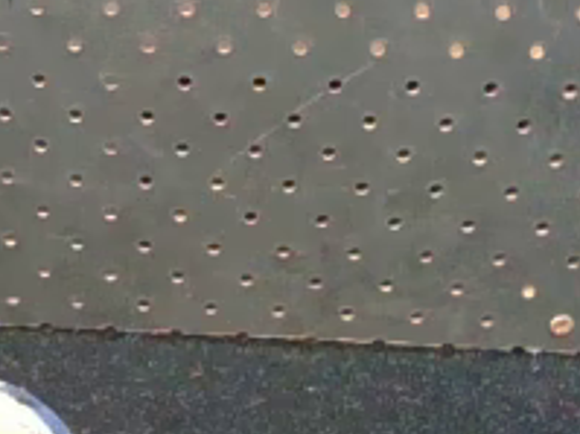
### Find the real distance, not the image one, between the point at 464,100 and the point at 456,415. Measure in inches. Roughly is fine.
4 inches.

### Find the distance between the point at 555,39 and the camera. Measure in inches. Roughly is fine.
13 inches.

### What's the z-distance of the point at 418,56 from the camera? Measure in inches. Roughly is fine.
13 inches.

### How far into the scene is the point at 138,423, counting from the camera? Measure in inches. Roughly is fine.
13 inches.

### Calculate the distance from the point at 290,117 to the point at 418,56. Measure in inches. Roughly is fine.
2 inches.

